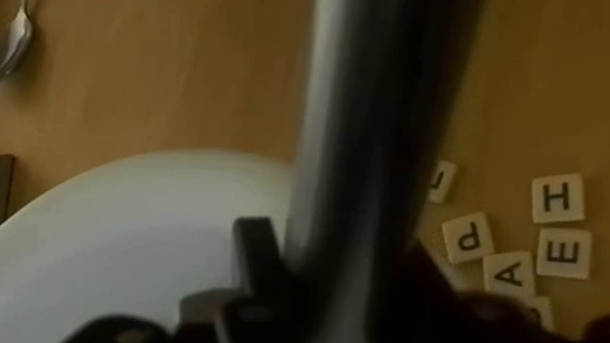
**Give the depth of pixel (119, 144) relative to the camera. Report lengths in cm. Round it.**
51

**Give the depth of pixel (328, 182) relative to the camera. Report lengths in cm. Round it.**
13

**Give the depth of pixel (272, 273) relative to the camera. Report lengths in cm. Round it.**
14

